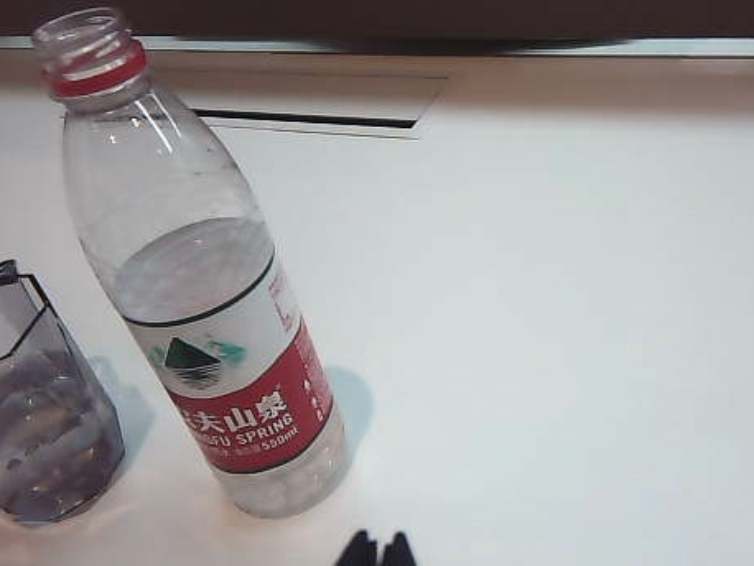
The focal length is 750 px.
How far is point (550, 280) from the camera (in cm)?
44.8
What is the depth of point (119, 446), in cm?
38.8
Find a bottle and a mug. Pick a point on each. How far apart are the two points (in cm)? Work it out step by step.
Bottle: pixel (206, 295), depth: about 26.7 cm
Mug: pixel (17, 408), depth: about 32.4 cm
Gap in the image plane: about 11.2 cm
Depth gap = 32.4 - 26.7 = 5.7 cm
Distance = sqrt(gap in the image plane^2 + depth gap^2) = sqrt(11.2^2 + 5.7^2) = 12.6 cm
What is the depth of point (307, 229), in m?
0.531
